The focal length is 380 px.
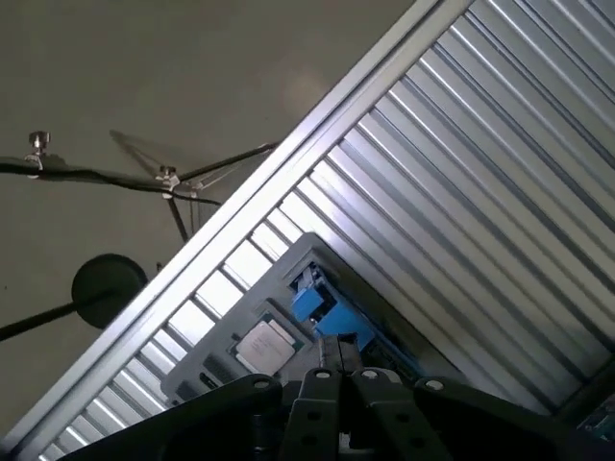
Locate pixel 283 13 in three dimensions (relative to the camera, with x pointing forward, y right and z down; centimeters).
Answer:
(116.2, -7.1, -68.3)

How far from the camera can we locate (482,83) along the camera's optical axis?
35.7 cm

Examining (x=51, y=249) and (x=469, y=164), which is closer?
(x=469, y=164)

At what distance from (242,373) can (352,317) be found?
0.613ft

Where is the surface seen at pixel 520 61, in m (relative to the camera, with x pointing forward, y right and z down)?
(0.355, 0.201, -0.164)

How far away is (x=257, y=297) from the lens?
35.4 cm

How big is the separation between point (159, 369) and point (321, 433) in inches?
12.68

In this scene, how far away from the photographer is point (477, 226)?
358 millimetres

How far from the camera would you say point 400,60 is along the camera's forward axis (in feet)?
1.180

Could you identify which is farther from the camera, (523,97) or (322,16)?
(322,16)

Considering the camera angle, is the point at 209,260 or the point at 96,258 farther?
the point at 96,258

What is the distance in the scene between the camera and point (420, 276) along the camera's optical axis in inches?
14.15

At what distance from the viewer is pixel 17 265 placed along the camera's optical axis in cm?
120.3

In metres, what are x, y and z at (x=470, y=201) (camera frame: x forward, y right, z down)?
(0.358, 0.154, -0.033)

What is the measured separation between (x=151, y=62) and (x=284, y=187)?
3.483 feet

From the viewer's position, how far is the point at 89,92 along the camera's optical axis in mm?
1183

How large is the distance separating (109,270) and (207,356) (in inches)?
38.00

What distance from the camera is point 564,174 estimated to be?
35.5cm

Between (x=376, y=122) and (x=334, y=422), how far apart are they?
316mm

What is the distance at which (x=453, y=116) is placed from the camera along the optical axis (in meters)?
0.359

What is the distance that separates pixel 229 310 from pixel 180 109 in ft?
3.249
